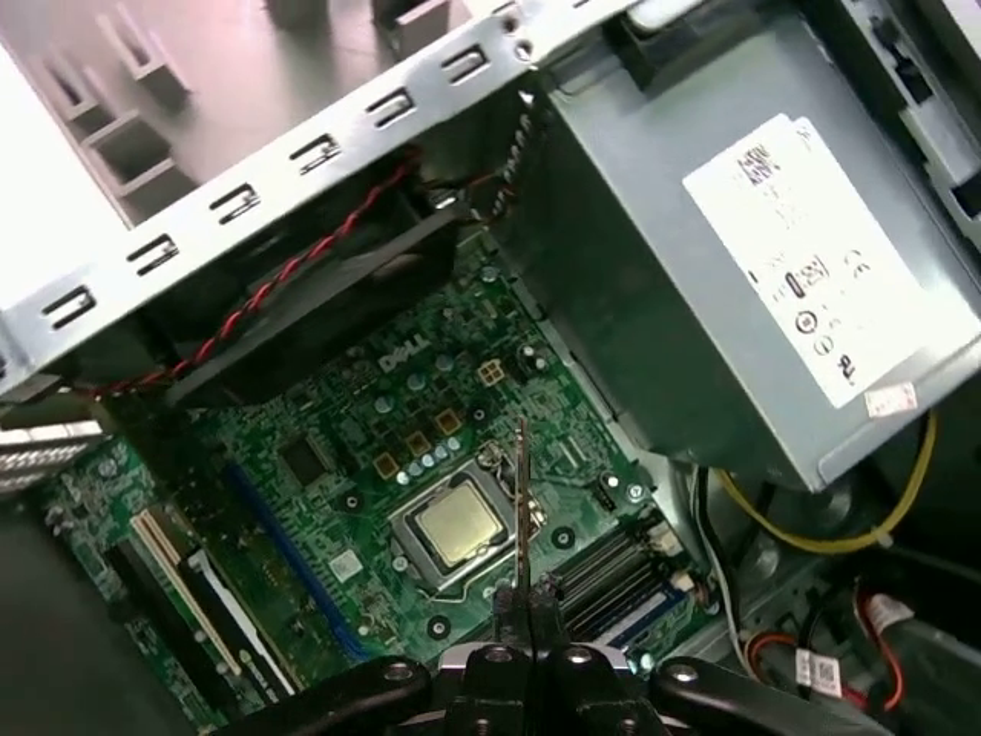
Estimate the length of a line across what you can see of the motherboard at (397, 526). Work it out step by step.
Actual size: about 25.0 cm
Opposite edges: (139, 644), (611, 430)
Size in the image = sqrt((611 - 139)^2 + (644 - 430)^2) = 518 px
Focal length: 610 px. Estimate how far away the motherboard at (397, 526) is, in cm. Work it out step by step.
Depth = focal length * actual size / size in the image = 610 * 25.0 / 518 = 29.4 cm
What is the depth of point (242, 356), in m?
0.155
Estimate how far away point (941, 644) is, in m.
0.240
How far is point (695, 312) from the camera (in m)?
0.169
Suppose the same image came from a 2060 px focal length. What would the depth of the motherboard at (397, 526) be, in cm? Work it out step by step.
Depth = focal length * actual size / size in the image = 2060 * 25.0 / 518 = 99.4 cm
